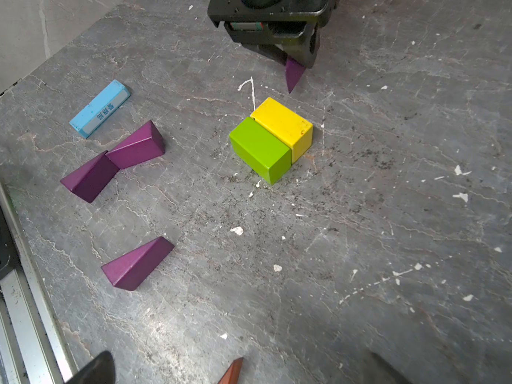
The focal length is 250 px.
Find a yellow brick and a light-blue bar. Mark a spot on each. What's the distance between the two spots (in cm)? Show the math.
Yellow brick: pixel (281, 123), depth ~ 24.3 cm
Light-blue bar: pixel (99, 107), depth ~ 33.4 cm
Offset in the image plane ~ 23.7 cm
Depth offset = 33.4 - 24.3 = 9.1 cm
Straight-line distance = sqrt(offset in the image plane**2 + depth offset**2) = sqrt(23.7**2 + 9.1**2) = 25.4 cm
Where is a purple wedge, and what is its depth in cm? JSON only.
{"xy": [293, 76], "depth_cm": 25.7}
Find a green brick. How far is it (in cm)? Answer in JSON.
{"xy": [261, 149], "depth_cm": 23.8}
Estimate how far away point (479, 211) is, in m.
0.207
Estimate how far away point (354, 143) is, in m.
0.254
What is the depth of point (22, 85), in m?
0.421
